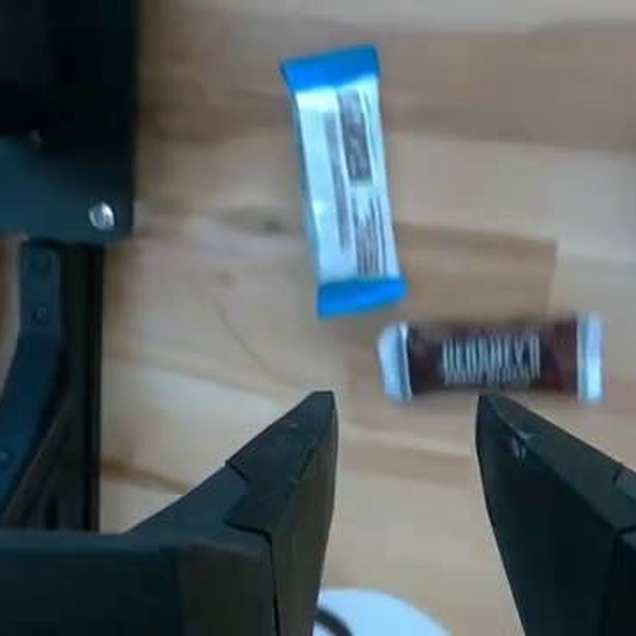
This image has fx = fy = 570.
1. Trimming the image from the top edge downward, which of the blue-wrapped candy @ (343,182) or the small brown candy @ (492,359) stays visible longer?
the small brown candy
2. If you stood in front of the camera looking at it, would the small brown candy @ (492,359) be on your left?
yes
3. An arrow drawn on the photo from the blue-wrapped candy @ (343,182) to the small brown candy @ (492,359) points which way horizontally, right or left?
right
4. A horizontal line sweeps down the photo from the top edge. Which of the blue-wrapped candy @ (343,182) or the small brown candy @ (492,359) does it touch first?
the blue-wrapped candy
